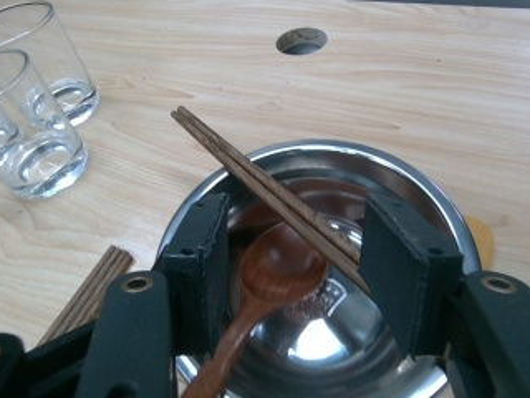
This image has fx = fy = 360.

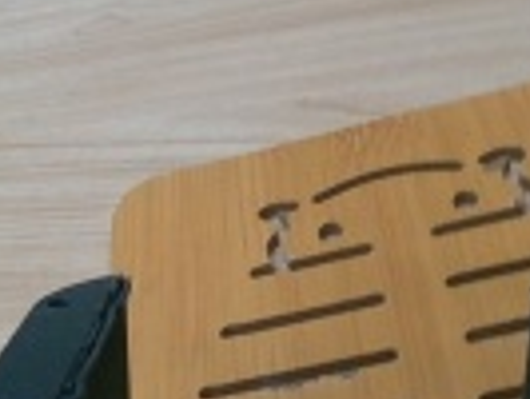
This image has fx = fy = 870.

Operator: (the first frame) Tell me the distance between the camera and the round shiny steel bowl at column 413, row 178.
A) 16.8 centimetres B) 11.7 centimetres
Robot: A
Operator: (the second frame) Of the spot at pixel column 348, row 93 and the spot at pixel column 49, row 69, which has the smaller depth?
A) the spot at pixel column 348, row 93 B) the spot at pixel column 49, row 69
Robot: A
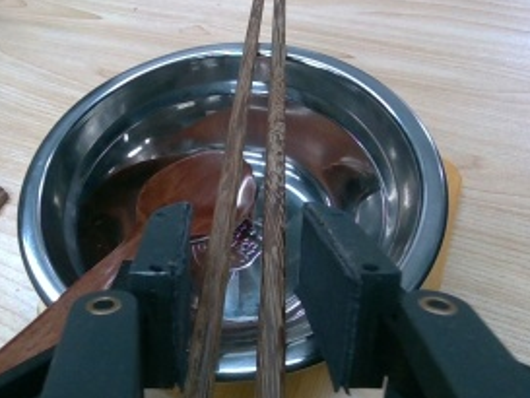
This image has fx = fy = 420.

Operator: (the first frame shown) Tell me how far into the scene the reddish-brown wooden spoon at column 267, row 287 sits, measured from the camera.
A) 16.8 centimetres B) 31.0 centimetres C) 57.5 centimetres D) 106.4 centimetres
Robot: A
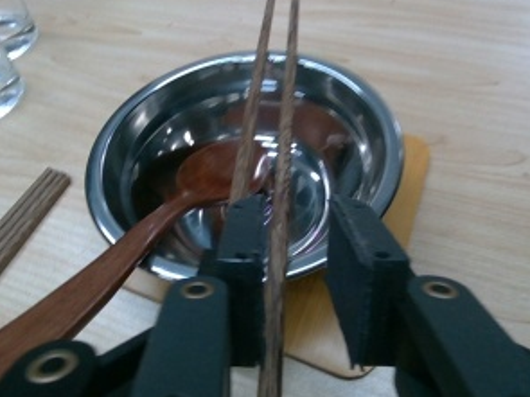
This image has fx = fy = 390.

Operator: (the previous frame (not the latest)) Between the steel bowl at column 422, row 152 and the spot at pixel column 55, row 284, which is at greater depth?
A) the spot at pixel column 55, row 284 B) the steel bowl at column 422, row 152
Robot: B
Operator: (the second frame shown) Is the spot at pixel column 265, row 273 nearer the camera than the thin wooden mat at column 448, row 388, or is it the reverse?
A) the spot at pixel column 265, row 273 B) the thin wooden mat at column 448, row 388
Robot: B
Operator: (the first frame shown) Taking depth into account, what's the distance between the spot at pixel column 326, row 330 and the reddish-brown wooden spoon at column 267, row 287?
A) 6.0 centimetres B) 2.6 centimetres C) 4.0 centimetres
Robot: C
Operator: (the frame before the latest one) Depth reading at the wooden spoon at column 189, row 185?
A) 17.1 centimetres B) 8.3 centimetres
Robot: A
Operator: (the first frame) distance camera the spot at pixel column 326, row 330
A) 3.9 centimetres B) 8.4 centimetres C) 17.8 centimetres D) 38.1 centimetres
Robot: C
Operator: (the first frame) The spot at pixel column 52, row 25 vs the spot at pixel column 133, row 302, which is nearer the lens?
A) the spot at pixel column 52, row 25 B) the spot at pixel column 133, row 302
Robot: B
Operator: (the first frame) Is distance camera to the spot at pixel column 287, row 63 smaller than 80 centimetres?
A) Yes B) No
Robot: A
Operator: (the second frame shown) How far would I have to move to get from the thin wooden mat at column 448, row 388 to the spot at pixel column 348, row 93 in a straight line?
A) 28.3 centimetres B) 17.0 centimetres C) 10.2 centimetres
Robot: C
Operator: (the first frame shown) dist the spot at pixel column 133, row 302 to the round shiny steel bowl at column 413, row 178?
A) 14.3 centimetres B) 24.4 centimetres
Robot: A
